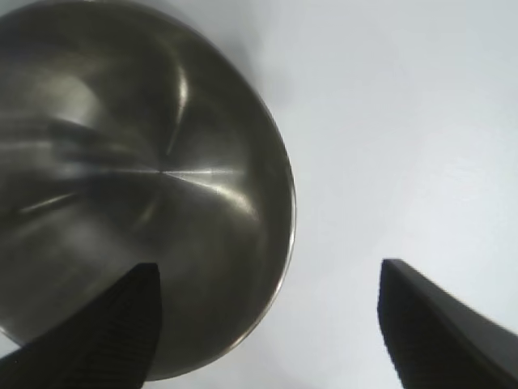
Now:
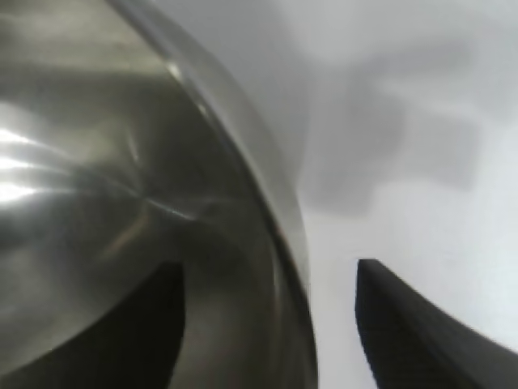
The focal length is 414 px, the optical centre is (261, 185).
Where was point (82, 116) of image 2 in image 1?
out of view
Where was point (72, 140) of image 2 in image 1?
out of view
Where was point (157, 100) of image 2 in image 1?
out of view
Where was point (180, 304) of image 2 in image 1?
on the gripper
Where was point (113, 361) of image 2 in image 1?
on the gripper
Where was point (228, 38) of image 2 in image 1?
out of view
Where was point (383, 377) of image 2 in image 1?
on the gripper
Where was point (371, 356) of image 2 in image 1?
on the gripper
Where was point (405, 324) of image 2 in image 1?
on the gripper
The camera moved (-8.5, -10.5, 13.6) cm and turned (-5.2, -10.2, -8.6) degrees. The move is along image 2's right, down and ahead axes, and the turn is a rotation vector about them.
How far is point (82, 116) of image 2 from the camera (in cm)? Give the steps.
Same point in image 1: out of view, so can't triangulate
Depth by eye ≈ 18.1 cm
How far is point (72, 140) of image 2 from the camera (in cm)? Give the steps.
Same point in image 1: out of view, so can't triangulate
Depth by eye ≈ 18.5 cm
